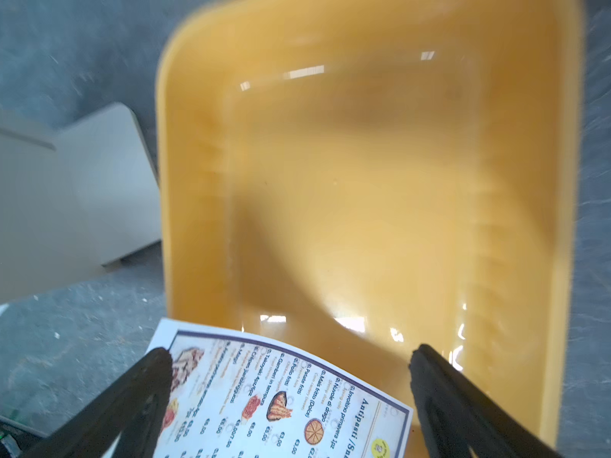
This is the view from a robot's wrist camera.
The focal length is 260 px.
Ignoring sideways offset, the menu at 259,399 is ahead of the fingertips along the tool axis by 1.6 inches.
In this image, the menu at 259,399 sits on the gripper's left.
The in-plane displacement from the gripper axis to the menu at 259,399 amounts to 0.9 inches to the left and 3.5 inches down.
